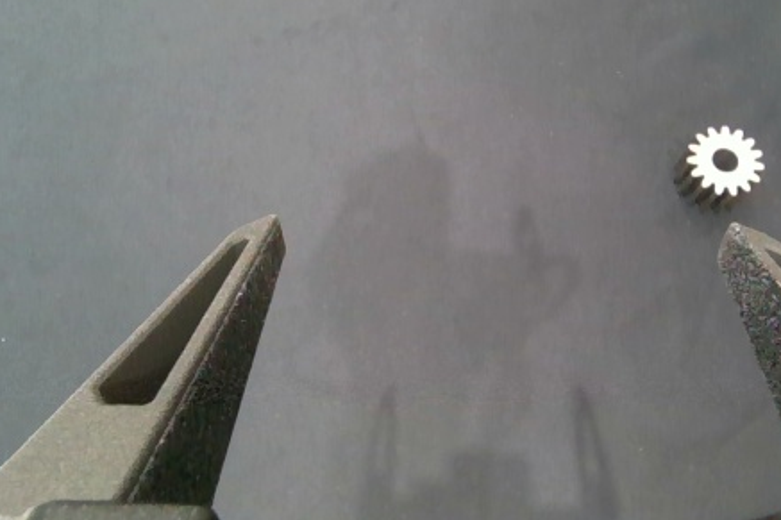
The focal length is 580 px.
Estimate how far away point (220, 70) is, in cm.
37.5
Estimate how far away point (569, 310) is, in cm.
32.8
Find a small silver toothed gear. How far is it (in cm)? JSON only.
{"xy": [717, 168], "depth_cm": 33.0}
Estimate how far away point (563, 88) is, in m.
0.367
